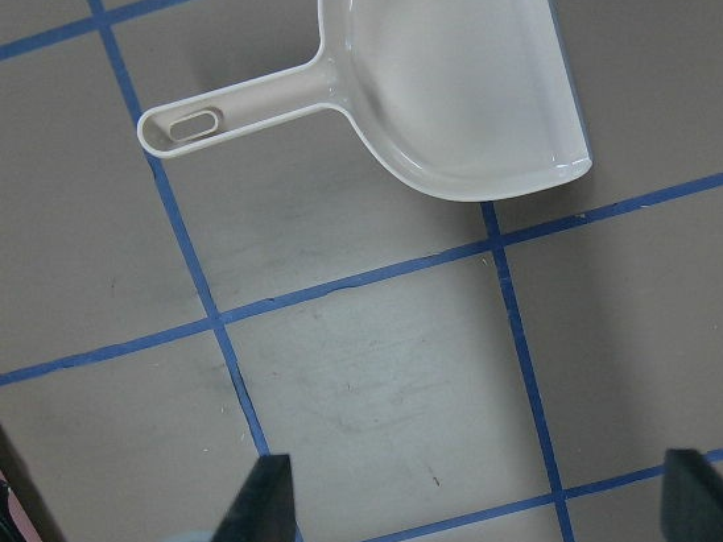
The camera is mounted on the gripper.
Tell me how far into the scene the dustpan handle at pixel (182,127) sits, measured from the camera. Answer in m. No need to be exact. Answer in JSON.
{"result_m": 0.39}

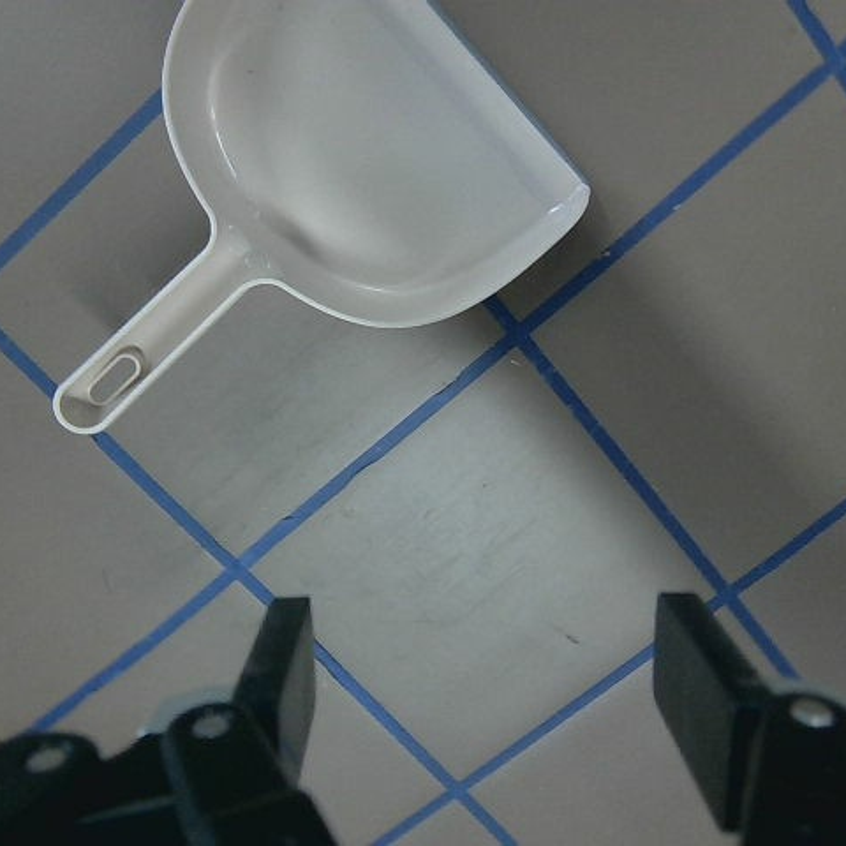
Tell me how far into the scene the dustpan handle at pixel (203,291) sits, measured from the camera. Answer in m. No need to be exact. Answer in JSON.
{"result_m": 0.43}

